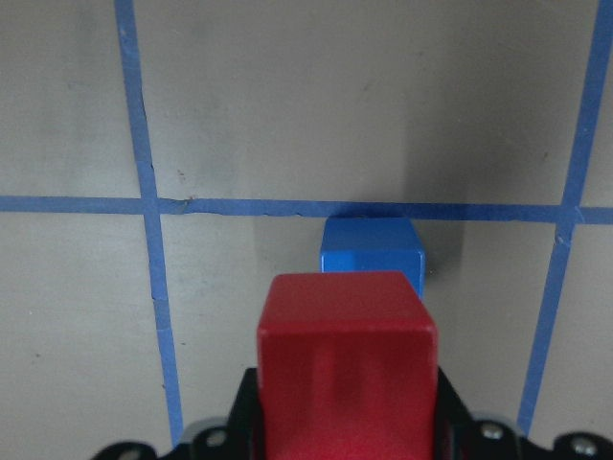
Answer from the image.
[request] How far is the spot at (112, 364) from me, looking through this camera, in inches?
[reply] 11.9 in
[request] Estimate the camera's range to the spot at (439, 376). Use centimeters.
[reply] 14.3 cm
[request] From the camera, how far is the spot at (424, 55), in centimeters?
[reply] 22.3 cm
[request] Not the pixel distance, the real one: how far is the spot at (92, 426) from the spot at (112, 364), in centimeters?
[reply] 6.1 cm
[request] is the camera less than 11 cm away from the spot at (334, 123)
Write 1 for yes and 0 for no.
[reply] 0
